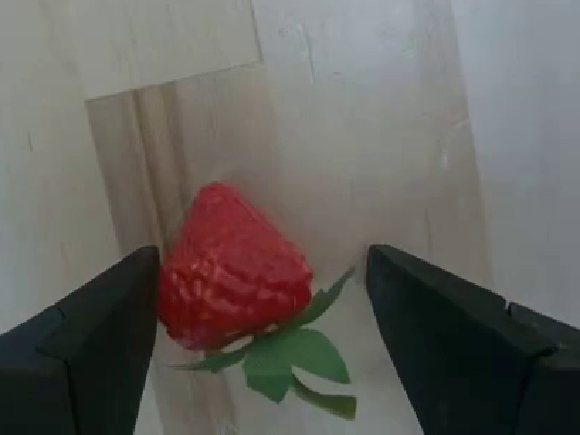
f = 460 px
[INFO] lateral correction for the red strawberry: 0.3 in left
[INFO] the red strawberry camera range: 3.7 in
